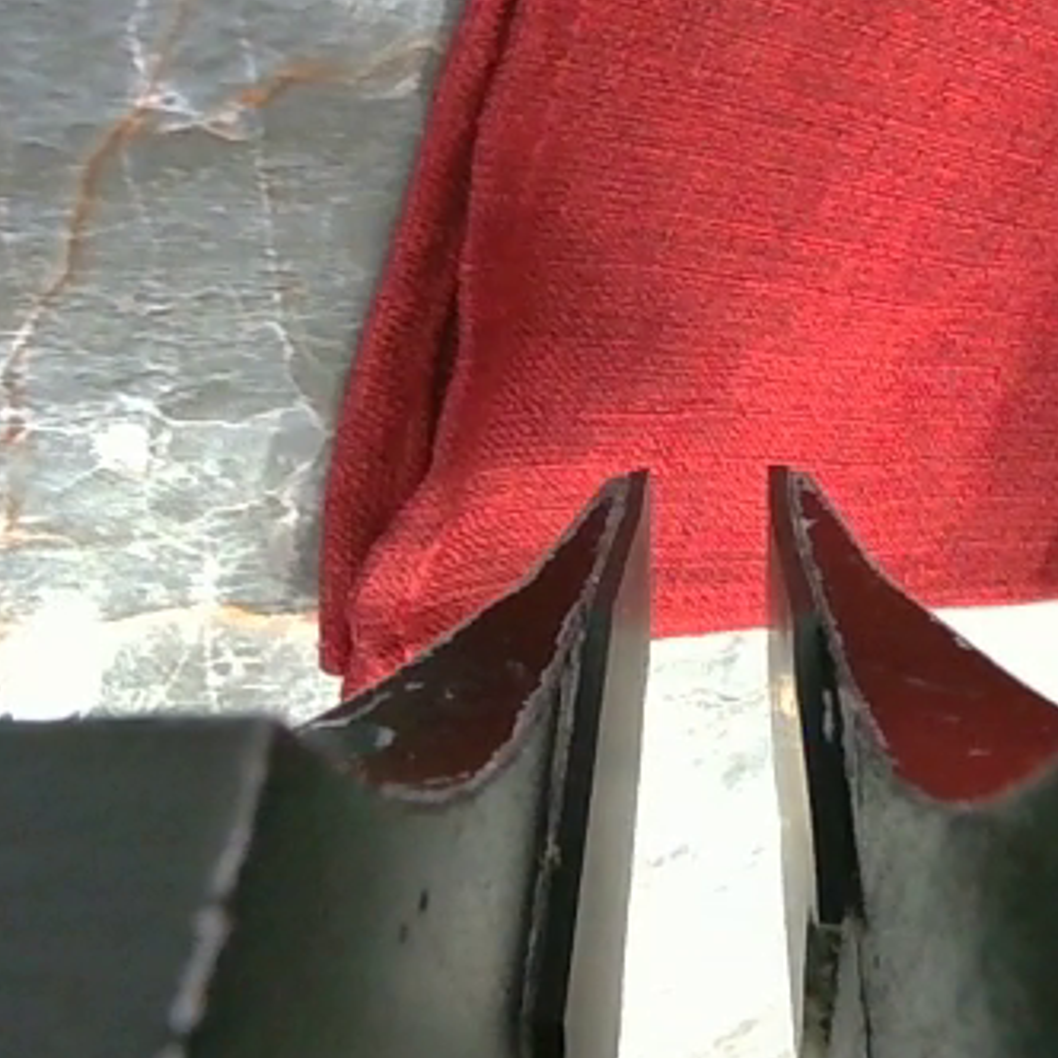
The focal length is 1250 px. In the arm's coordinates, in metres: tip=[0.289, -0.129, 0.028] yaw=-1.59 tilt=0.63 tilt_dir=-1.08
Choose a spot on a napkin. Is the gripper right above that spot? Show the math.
Napkin: at (957, 58)
Going straight down, the gripper lands at: (616, 413)
Offset right in the picture ≈ 0.052 m
Offset up in the picture ≈ 0.038 m
Picture right, in the arm's axes = (cos(yaw), sin(yaw)) = (cos(-1.59), sin(-1.59)) = (-0.019, -1.000)
Picture up, in the arm's axes = (-sin(yaw), cos(yaw)) = (1.000, -0.019)
Move = offset right × picture right + offset up × picture up = 0.052 × (-0.019, -1.000) + 0.038 × (1.000, -0.019) = (0.037, -0.053) m
Goal = tip + move = (0.289, -0.129) + (0.037, -0.053) = (0.326, -0.182) m
Length of the move = √(0.037² + (-0.053)²) = 0.065 m
Lined up (within 0.02 m)? 0.065 ≥ 0.02, so no
